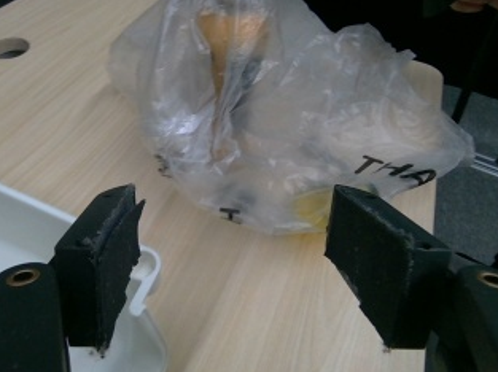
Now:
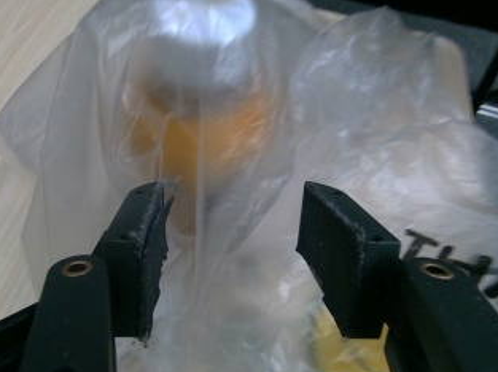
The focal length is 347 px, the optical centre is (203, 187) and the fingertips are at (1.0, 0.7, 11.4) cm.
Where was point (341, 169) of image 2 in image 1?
[325, 117]
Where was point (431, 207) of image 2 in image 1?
[385, 144]
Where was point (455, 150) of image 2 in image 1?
[405, 111]
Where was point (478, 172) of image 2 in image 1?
[421, 130]
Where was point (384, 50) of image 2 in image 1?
[364, 47]
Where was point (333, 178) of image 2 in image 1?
[319, 122]
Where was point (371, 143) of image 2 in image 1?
[348, 104]
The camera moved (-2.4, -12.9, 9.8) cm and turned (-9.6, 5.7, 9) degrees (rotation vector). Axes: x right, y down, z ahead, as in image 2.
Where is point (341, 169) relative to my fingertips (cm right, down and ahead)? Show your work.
Same point in image 1: (325, 117)
Lens distortion: small
With the camera's turn undone = (325, 117) rotated by (9.6, -5.7, -9) degrees = (276, 41)
Parallax in y = 41 - 169 = -128 px
Pixels from centre = 41 - 187 = -146 px
Depth = (focal length * move down - pixels from centre * move ahead) / parallax = (347 * (-12.9) - (-146) * 9.8) / (-128) = (-4476.3 - (-1430.8)) / (-128) = -3045.5 / (-128) = 23.8 cm
Right of the camera = (x - centre x) * depth / focal length = (341 - 203) * 23.8 / 347 = 9.5 cm
Down from the camera = (y - centre y) * depth / focal length = (169 - 187) * 23.8 / 347 = -1.2 cm
Offset = (right, down, depth) - fingertips = (9.5, -1.2, 23.8) - (1.0, 0.7, 11.4) = (8.5, -1.9, 12.4) cm
Is that point where the fingertips would close? no
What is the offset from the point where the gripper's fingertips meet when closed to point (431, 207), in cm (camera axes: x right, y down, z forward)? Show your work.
Same point in image 1: (385, 144)
Lens distortion: small
With the camera's turn undone = (385, 144) rotated by (9.6, -5.7, -9) degrees = (336, 61)
Parallax in y = 61 - 207 = -146 px
Pixels from centre = 61 - 187 = -126 px
Depth = (focal length * move down - pixels from centre * move ahead) / parallax = (347 * (-12.9) - (-126) * 9.8) / (-146) = (-4476.3 - (-1234.8)) / (-146) = -3241.5 / (-146) = 22.2 cm
Right of the camera = (x - centre x) * depth / focal length = (431 - 203) * 22.2 / 347 = 14.6 cm
Down from the camera = (y - centre y) * depth / focal length = (207 - 187) * 22.2 / 347 = 1.3 cm
Offset = (right, down, depth) - fingertips = (14.6, 1.3, 22.2) - (1.0, 0.7, 11.4) = (13.6, 0.6, 10.8) cm
Is that point where the fingertips would close? no
